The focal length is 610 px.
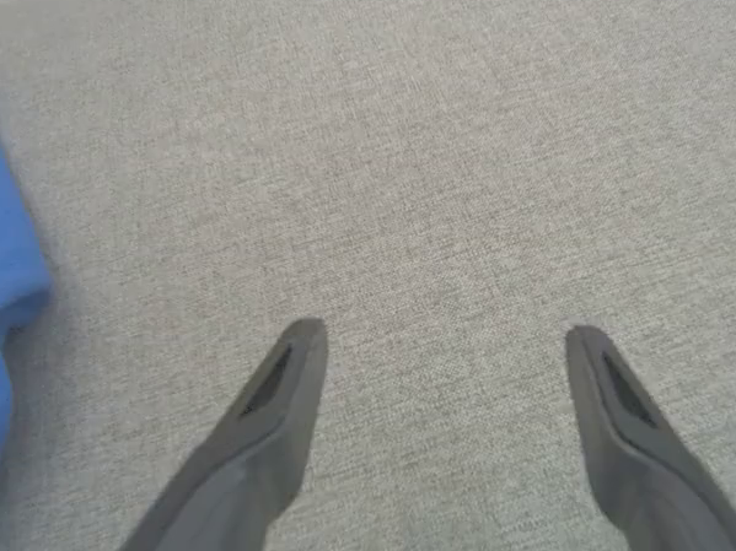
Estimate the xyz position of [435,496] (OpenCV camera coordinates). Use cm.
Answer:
(1.7, 5.4, 14.8)

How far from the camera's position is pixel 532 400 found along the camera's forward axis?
0.502 ft

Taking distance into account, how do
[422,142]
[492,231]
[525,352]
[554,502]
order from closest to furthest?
1. [554,502]
2. [525,352]
3. [492,231]
4. [422,142]

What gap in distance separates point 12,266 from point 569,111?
18.5cm

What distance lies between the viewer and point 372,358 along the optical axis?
16.9 centimetres

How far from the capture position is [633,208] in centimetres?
17.5

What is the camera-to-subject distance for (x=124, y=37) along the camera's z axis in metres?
0.291

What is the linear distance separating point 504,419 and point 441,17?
16.6 centimetres

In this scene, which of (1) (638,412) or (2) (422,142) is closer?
(1) (638,412)

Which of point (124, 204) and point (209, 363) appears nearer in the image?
point (209, 363)

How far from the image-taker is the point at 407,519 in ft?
0.481

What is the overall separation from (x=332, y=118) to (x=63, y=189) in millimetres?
104

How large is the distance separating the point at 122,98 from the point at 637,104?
0.202 meters

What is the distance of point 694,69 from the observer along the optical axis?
0.199 m

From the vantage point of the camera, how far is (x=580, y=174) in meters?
0.186

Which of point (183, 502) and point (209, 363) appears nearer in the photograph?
point (183, 502)

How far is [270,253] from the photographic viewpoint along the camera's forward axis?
0.643 ft

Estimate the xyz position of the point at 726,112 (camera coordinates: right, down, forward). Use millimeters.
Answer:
(117, -53, 187)

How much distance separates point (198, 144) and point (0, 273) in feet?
0.258

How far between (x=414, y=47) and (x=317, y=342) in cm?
16.8

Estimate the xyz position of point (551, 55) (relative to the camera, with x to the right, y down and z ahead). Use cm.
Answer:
(6.7, -8.0, 21.6)

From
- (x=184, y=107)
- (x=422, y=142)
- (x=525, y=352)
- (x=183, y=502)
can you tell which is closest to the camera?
(x=183, y=502)

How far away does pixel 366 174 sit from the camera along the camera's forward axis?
205 millimetres
